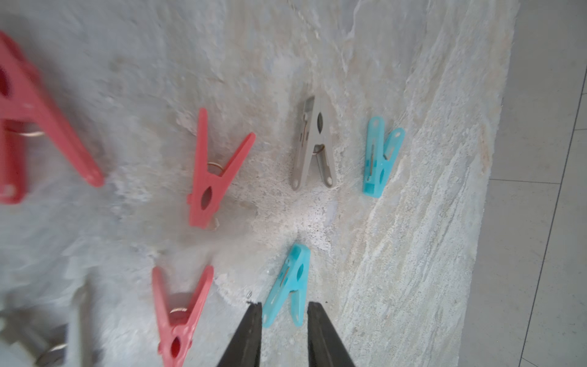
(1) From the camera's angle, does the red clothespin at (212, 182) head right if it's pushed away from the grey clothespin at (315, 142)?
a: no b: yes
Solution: a
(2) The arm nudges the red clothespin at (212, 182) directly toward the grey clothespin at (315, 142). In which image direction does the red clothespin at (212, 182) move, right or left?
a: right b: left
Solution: a
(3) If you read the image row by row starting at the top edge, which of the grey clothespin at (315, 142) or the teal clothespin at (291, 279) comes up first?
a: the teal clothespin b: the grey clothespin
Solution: b
